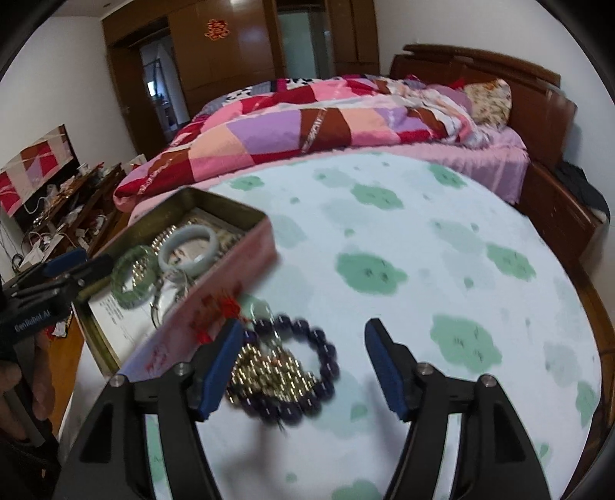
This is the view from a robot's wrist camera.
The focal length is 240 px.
Prompt: How far does the red-tasselled charm near <230, 309> sit from point <238, 313>? Write missing for anything that's not in the picture.
Response: 0.008 m

Prompt: Checking: how far is point <436, 377> from my camera right now?
Response: 0.066 m

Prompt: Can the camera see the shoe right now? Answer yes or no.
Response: no

